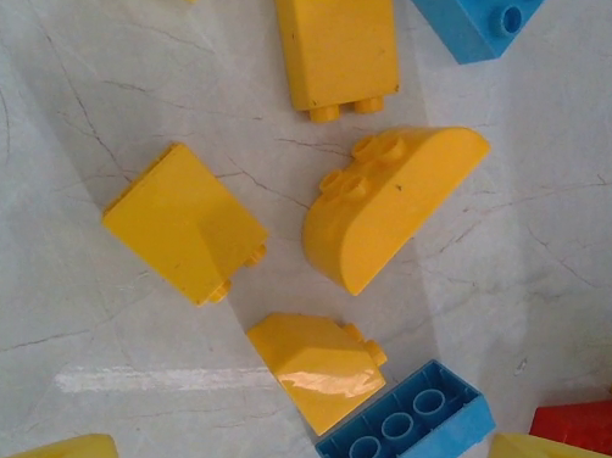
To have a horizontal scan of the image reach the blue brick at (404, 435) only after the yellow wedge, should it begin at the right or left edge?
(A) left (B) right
A
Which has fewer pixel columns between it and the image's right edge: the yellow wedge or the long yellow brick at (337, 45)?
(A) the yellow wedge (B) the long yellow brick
B
